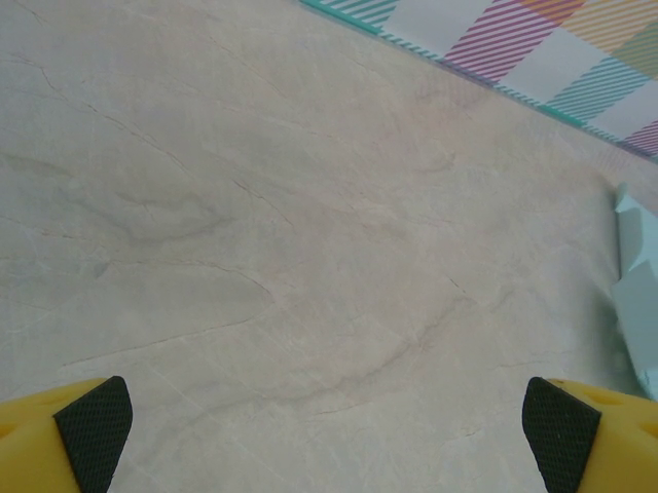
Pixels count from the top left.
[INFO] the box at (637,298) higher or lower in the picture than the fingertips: Higher.
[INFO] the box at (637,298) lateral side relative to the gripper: Right.
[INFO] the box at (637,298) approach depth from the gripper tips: 0.247m.
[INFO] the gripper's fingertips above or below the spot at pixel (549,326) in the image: Below.
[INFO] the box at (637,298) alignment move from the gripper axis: 0.295m right, then 0.135m down.
